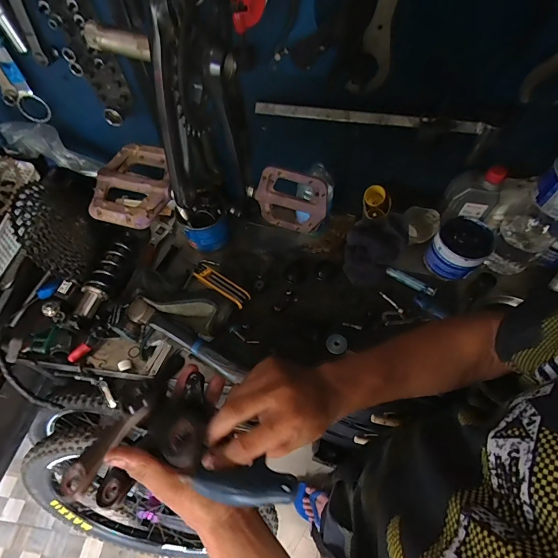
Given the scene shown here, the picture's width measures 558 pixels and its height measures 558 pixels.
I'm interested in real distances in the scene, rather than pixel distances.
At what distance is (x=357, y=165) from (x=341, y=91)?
0.15 m

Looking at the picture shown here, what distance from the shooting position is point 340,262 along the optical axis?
710mm

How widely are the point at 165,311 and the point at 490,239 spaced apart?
0.66 metres

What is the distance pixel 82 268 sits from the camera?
0.68m

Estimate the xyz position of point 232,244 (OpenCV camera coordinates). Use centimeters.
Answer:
(-10.2, -7.5, 76.3)

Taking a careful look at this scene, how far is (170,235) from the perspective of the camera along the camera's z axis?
0.79 meters

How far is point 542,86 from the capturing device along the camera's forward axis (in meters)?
0.50

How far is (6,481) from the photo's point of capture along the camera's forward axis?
4.168ft

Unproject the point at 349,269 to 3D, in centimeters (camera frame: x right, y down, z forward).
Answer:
(14.1, -1.9, 69.2)

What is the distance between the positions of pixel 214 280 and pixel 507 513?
57.1cm

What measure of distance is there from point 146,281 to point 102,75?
1.186 feet

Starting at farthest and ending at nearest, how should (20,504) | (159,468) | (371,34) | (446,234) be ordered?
1. (20,504)
2. (446,234)
3. (371,34)
4. (159,468)

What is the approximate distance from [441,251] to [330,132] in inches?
11.91

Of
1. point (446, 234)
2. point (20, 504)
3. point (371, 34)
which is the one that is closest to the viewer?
point (371, 34)

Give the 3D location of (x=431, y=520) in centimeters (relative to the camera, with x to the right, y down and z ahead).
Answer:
(12.1, 19.1, 27.4)

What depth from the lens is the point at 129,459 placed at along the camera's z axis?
28.1 centimetres

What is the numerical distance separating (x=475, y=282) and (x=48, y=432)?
1139mm

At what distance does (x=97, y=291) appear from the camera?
2.176 ft

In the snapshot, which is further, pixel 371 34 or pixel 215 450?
pixel 371 34

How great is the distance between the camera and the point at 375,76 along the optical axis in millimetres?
551

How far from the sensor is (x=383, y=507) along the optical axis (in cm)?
35.1

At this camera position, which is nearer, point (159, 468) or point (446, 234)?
point (159, 468)

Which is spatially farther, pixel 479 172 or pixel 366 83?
pixel 479 172
